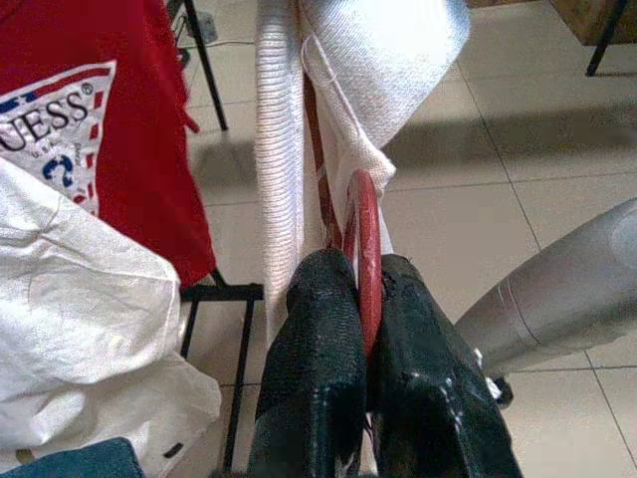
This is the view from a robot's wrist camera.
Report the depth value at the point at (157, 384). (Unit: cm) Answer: 55.5
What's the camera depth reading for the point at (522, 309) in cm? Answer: 38.0
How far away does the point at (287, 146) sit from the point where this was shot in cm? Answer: 10.0
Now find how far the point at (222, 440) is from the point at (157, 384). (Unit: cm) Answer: 33.2
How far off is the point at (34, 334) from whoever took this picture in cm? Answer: 31.6
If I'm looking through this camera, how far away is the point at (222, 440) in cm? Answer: 81.4
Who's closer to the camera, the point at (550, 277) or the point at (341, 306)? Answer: point at (341, 306)
